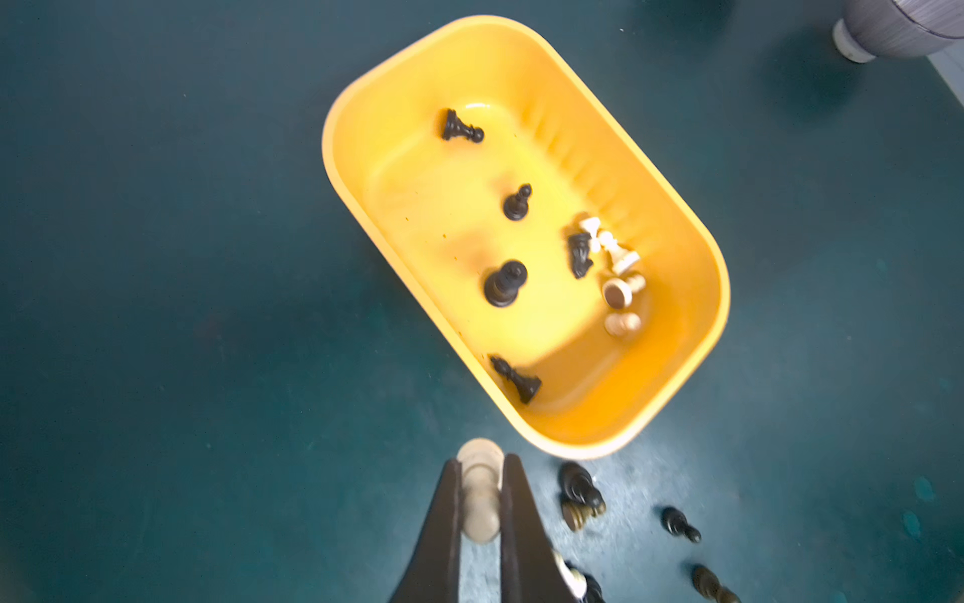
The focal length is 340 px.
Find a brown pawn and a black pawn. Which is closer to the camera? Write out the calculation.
Brown pawn: at (708, 585), depth ~ 21.9 cm
Black pawn: at (457, 128), depth ~ 25.4 cm
Comparison: 21.9 < 25.4
Answer: brown pawn
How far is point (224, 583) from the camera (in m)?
0.198
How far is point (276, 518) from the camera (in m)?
0.208
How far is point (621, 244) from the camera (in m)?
0.255
